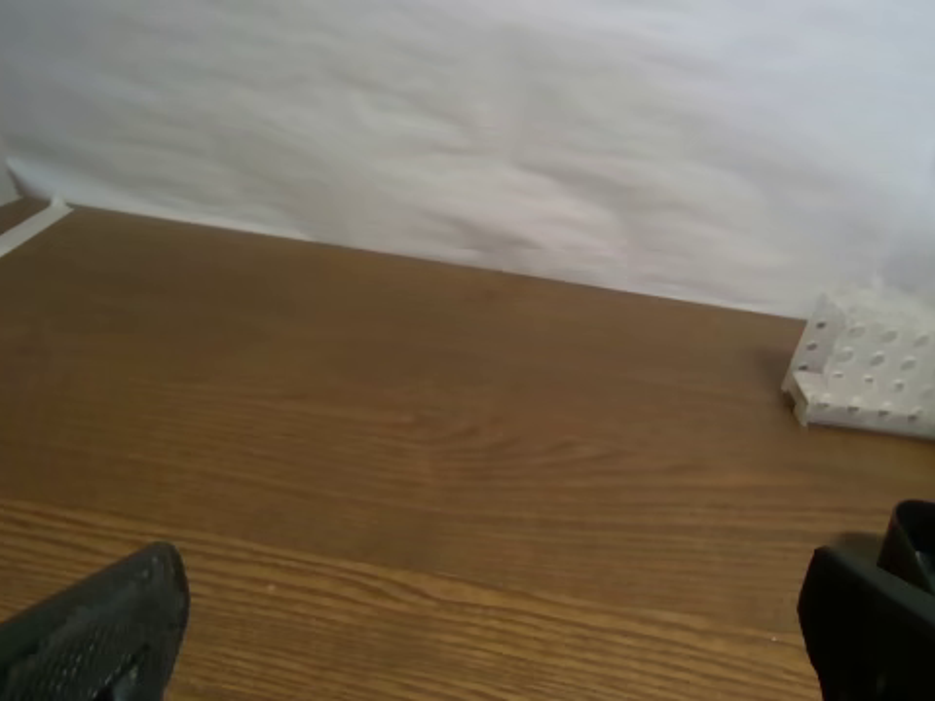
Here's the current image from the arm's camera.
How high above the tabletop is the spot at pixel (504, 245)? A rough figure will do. It's 0.03 m up.
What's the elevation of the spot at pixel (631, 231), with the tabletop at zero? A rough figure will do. Its height is 0.06 m.
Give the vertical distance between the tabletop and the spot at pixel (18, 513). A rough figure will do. Its height is 0.00 m.
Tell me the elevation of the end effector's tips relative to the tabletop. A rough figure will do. The drop is 0.17 m.
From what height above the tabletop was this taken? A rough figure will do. It's 0.25 m up.
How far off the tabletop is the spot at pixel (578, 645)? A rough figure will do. It's 0.00 m up.
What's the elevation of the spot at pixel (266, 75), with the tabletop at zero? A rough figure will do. Its height is 0.15 m.
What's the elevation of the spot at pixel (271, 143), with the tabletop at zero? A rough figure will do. It's 0.09 m up.
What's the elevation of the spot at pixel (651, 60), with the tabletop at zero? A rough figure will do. It's 0.21 m up.
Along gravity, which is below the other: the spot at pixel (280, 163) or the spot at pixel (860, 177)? The spot at pixel (280, 163) is lower.
